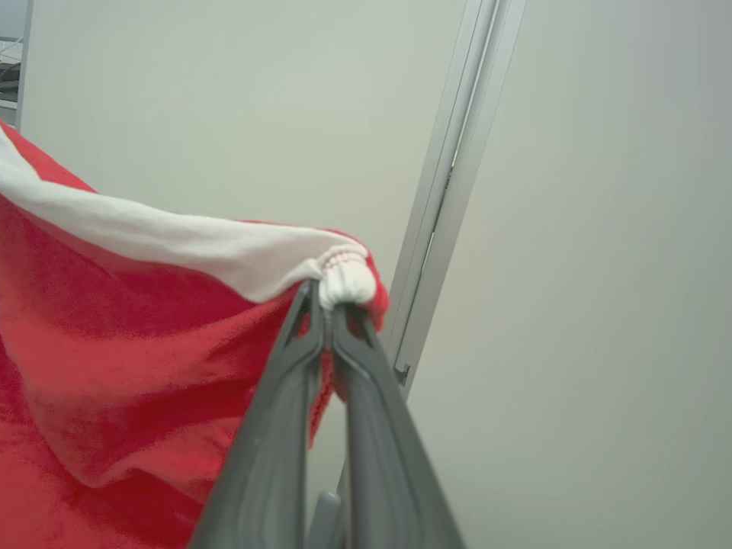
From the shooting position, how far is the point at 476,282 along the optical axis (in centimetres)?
55.9

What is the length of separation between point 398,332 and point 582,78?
0.43 m

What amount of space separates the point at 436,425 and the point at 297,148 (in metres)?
0.50

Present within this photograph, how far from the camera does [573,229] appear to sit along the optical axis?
51.1 cm

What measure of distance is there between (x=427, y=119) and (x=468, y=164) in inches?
3.60

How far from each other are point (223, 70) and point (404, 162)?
0.38m

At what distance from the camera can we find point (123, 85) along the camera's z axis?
71.6cm

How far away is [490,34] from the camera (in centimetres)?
52.0

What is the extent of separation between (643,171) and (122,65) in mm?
928

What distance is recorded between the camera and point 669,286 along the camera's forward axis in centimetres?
48.0

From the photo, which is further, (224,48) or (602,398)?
(224,48)

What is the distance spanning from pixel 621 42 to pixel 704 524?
61.7cm

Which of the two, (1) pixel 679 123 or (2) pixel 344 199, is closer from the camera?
(1) pixel 679 123

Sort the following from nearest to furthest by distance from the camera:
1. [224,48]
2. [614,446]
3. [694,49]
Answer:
1. [694,49]
2. [614,446]
3. [224,48]

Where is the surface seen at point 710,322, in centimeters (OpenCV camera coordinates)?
(41.4, 5.7, 46.8)

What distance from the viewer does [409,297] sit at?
599mm

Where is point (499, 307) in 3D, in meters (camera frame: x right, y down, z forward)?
(0.191, 0.047, 0.551)

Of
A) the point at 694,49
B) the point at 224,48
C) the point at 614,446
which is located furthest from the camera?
the point at 224,48

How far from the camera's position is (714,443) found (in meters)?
0.48

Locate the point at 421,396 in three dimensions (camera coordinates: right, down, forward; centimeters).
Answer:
(8.6, 19.2, 59.9)

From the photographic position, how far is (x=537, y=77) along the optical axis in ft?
1.66

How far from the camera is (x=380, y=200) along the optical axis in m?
0.59

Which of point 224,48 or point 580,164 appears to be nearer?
point 580,164
